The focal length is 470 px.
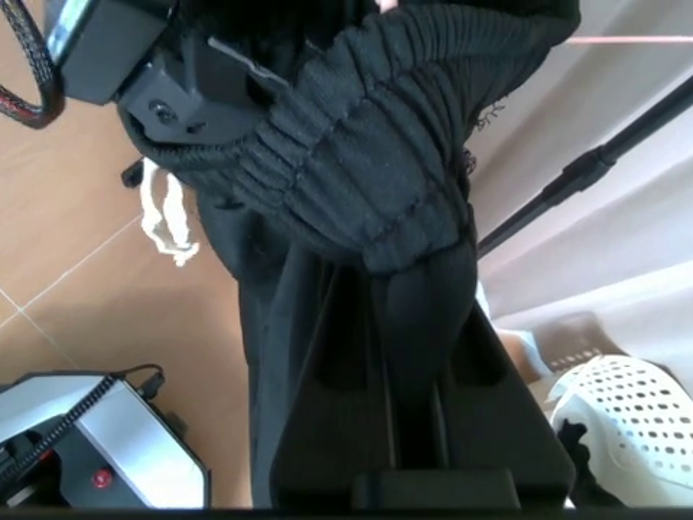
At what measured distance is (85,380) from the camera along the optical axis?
33.69 inches

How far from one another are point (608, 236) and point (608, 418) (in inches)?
24.75

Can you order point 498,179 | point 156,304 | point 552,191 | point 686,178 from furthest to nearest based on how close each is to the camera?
point 156,304 > point 498,179 > point 686,178 > point 552,191

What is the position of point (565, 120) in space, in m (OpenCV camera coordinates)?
(0.344, -0.220, 0.728)

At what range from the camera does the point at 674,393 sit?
3.347ft

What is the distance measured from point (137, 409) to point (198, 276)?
41.9 centimetres

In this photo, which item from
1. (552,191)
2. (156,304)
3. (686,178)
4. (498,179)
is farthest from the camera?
(156,304)

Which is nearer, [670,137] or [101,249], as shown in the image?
[670,137]

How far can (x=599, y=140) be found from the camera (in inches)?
26.03

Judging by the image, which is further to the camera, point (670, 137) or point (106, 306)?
point (106, 306)

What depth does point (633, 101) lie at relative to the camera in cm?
59.7

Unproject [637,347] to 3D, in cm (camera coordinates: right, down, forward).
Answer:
(61.1, 18.4, 96.7)

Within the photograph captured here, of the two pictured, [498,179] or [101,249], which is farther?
[101,249]

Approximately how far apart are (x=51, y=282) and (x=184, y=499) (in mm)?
635

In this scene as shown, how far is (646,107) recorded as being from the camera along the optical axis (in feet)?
1.916

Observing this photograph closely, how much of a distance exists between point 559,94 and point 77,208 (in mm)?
1139

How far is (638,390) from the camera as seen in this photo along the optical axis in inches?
43.07

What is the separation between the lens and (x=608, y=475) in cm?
119.1

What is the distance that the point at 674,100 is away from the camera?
15.24 inches

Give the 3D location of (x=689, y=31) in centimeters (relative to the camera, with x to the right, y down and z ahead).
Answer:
(38.0, -25.4, 50.6)

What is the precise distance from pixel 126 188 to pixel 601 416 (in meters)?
1.412

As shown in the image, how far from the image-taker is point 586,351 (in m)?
1.114

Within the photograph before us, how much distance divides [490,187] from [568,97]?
29.5 centimetres
